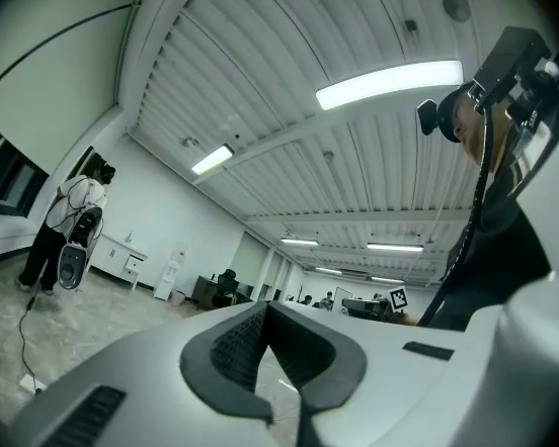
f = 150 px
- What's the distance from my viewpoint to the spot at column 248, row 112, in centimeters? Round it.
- 173 centimeters
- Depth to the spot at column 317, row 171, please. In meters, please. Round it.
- 2.35 meters
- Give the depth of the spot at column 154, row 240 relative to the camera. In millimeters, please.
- 2859 millimeters
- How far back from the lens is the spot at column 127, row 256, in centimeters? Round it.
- 206 centimeters
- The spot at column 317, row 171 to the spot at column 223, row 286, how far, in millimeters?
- 3110 millimeters
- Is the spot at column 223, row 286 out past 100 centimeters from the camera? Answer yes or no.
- Yes
